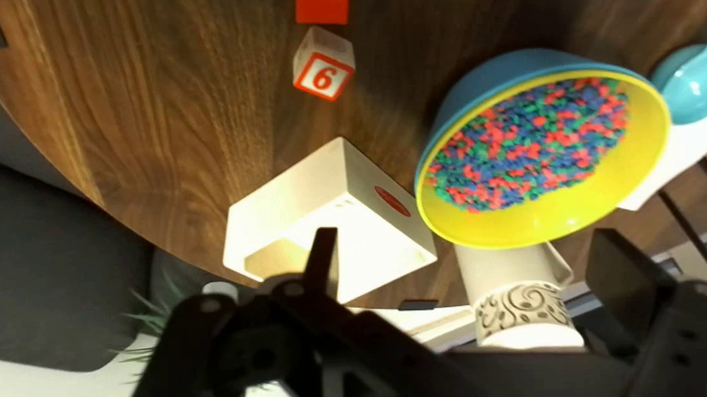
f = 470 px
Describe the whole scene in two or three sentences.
A dark gripper reaches in from the bottom of the view over a brown wooden table with a curved edge. On the table are a bowl, blue outside and yellow inside, filled with small red, blue and green pieces, along with an open white box, a white mug with a dark swirling pattern, a numbered block and a red block. A dark grey surface and some green leaves are visible at the lower left, beyond the table.
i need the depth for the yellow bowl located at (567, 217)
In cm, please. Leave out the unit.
38.6
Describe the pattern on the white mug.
Dark curling swirls
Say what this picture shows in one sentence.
A robot gripper's view of a wooden table holding a bowl of small colourful pieces, a white box, a patterned mug and a couple of blocks.
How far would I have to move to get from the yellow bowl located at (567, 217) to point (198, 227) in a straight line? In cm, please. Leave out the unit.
33.7
